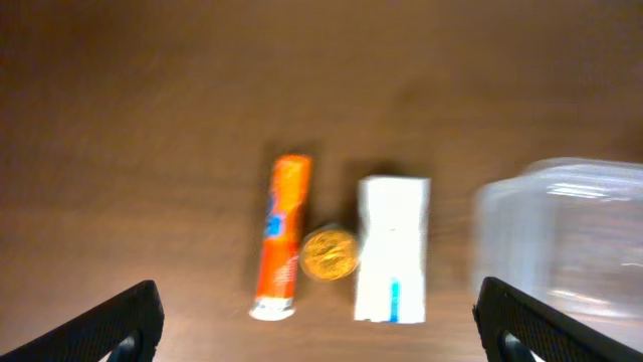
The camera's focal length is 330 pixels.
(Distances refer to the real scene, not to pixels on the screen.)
how far between point x=620, y=218 and point x=226, y=282
=> 38.0cm.
What is the depth value of point x=95, y=171?
=> 32.0cm.
Find the distance between point x=305, y=63 and the camera.
=> 32.5cm.
point x=577, y=298 further than 70cm from cam
=> No.
Is point x=226, y=148 in excess of 16cm from the lens?
=> Yes.
